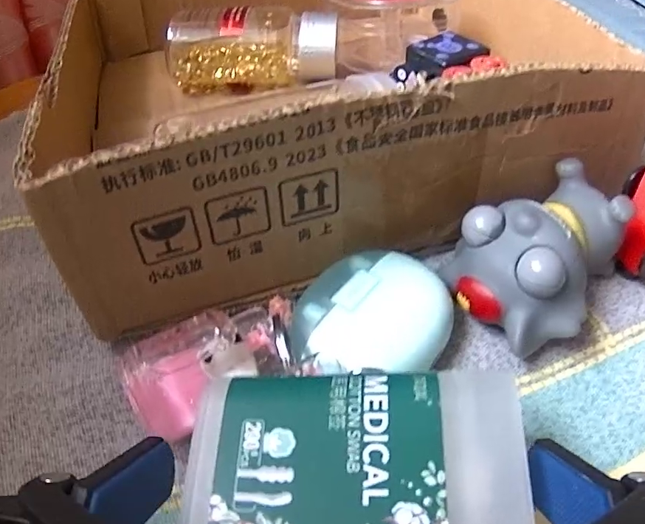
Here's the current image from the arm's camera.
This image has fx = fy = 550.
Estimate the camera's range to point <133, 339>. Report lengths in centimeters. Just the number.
20.0
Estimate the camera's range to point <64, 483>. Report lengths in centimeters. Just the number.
9.3
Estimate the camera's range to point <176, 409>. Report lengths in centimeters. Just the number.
16.0
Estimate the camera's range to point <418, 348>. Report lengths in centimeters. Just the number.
17.4
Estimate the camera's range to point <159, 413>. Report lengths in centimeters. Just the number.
15.7
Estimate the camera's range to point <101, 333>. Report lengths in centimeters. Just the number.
19.1
